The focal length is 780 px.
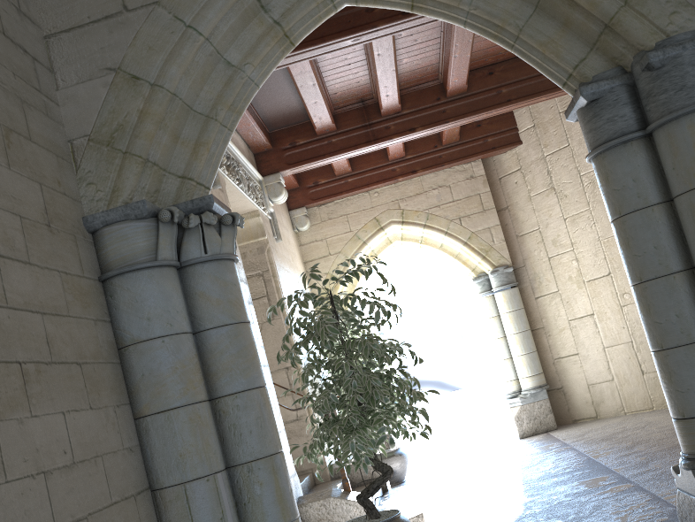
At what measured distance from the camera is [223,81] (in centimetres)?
279

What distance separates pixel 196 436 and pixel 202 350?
304mm

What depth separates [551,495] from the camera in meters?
4.79

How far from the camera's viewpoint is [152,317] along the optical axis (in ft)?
8.26

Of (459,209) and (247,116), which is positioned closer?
(247,116)

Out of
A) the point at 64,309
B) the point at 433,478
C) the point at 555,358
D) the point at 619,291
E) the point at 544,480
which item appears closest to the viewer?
the point at 64,309

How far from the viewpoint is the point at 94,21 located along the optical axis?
106 inches

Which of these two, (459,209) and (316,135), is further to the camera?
(459,209)

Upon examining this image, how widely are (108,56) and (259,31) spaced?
525 mm

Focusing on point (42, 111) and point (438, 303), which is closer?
point (42, 111)

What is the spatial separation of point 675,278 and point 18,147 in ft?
6.73

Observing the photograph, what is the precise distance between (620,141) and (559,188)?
552 centimetres

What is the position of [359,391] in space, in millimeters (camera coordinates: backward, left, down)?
(-3688, -57, 618)

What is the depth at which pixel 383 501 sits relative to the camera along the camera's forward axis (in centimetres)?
561

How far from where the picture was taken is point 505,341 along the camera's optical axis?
8242 mm

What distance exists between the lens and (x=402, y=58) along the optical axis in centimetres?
622

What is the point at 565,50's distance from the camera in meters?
2.68

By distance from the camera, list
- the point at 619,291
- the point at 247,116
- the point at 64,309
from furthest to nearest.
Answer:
the point at 619,291 → the point at 247,116 → the point at 64,309

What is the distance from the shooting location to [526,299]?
837 centimetres

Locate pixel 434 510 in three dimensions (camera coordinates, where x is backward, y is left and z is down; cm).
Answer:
(-534, -60, 172)

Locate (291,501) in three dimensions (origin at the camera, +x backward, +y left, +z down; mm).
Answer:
(-2638, 191, 817)

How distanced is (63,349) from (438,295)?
8192 millimetres

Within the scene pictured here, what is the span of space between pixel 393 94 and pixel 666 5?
3.98m
